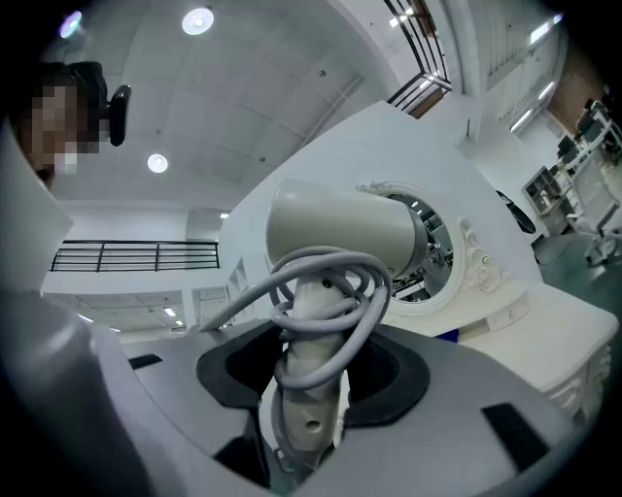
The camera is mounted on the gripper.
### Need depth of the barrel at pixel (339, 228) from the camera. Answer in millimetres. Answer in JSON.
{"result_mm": 102}

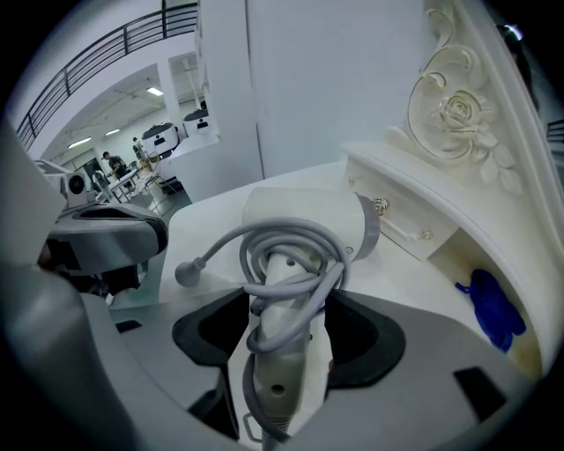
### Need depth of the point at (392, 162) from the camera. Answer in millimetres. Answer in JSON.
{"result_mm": 123}

